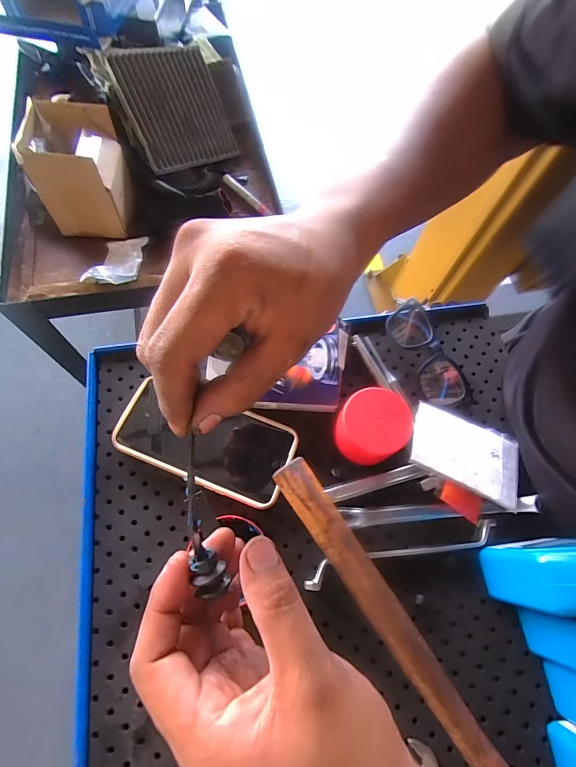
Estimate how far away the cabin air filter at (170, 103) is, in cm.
64.6
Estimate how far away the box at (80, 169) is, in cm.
59.1
